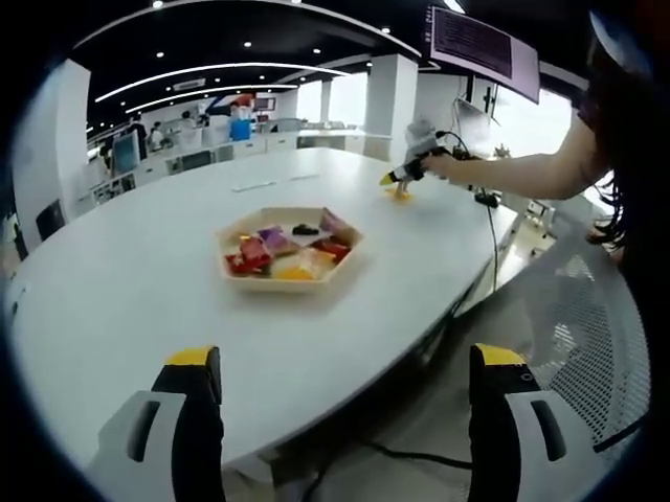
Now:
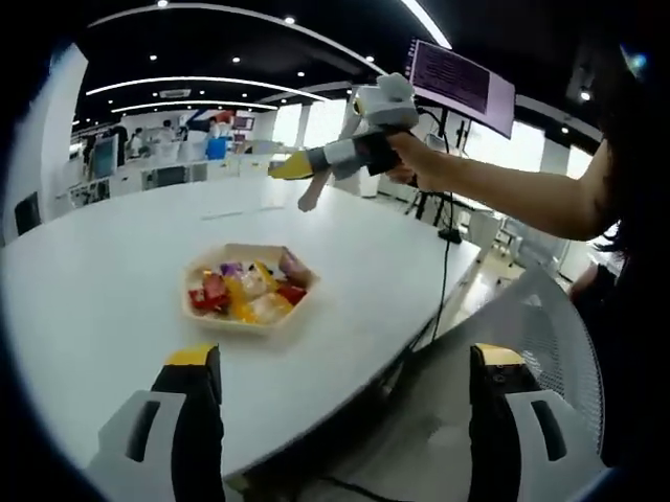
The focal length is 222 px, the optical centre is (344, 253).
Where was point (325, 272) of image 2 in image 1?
[368, 230]
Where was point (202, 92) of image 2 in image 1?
[217, 80]
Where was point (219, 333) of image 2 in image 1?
[259, 294]
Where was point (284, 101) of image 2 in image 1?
[303, 79]
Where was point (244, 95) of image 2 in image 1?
[261, 77]
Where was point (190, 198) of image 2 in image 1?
[217, 176]
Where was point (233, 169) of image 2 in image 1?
[260, 148]
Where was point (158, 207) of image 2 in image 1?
[187, 187]
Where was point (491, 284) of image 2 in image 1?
[525, 255]
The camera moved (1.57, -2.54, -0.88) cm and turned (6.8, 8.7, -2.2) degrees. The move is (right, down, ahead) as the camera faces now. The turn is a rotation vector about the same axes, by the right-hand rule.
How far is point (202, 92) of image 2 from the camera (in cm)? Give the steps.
In image 1: (217, 80)
Lens distortion: too large to triangulate
Depth by eye ≈ 418.4 cm
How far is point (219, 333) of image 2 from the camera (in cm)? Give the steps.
In image 1: (259, 294)
Lens distortion: too large to triangulate
Depth by eye ≈ 23.0 cm
